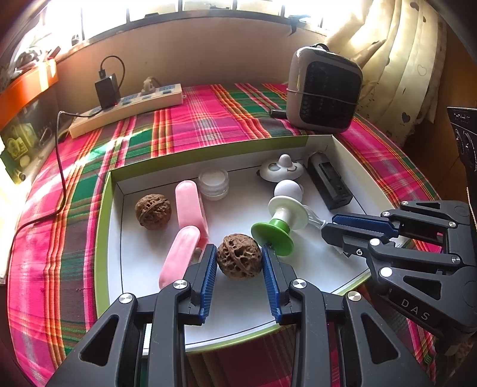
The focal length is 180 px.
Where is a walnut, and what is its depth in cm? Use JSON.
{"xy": [239, 255], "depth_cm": 10.7}
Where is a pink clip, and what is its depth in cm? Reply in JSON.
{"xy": [193, 235], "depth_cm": 11.3}
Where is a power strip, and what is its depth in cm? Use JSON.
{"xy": [166, 96], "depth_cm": 27.7}
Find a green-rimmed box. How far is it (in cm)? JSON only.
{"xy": [130, 257], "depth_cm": 12.2}
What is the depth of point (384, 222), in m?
0.104
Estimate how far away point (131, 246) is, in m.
0.128
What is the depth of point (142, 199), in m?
0.129
